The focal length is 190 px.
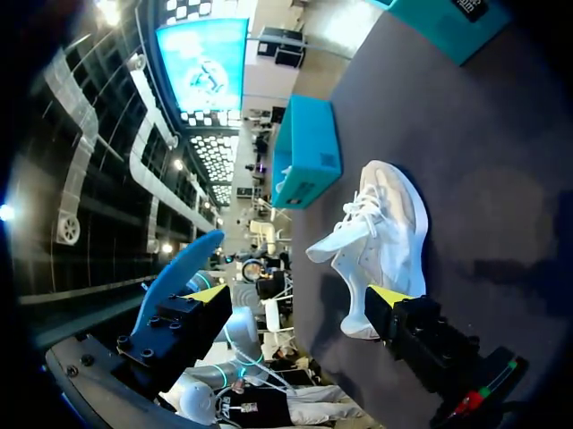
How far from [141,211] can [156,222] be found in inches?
30.90

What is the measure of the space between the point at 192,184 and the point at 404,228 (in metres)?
8.098

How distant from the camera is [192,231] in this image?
6.867 meters

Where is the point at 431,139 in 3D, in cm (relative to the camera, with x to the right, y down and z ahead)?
(20.2, -12.2, 21.5)

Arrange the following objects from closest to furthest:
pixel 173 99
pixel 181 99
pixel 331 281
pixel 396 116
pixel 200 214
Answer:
pixel 396 116
pixel 331 281
pixel 181 99
pixel 173 99
pixel 200 214

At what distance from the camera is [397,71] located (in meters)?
0.250

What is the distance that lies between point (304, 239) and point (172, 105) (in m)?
6.653

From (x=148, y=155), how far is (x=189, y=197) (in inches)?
110.86

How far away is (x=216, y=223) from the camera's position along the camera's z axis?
7136 millimetres

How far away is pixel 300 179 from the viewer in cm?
52.9

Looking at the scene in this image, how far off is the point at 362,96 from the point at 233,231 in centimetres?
685.7

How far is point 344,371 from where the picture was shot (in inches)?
15.46

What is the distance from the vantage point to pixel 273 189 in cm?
82.4

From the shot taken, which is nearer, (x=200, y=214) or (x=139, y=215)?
(x=139, y=215)

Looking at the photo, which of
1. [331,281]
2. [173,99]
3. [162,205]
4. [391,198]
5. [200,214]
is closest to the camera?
[391,198]

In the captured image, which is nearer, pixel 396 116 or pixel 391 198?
pixel 391 198

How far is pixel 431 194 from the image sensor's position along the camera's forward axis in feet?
0.739

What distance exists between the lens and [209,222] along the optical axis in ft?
23.429

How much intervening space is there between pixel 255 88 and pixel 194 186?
4.537 m

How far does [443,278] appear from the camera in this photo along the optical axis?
194 millimetres

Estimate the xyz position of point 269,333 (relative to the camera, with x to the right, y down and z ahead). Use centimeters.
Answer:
(-66.5, 261.7, 372.6)

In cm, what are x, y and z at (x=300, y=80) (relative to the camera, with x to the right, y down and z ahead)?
(3.8, -371.7, 404.3)

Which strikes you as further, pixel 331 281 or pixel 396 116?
pixel 331 281
